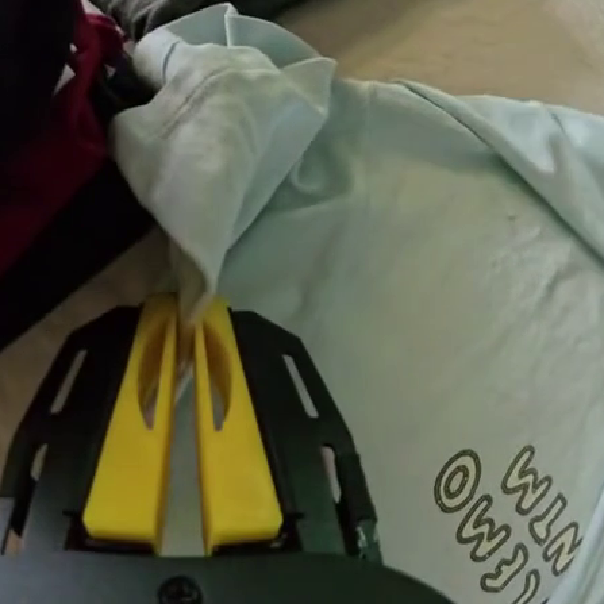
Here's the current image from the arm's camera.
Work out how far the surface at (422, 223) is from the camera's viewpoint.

8.4 inches

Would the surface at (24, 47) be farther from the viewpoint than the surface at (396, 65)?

nope

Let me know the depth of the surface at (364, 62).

9.5 inches

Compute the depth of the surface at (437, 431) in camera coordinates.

7.4 inches

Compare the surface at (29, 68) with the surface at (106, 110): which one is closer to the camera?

the surface at (29, 68)

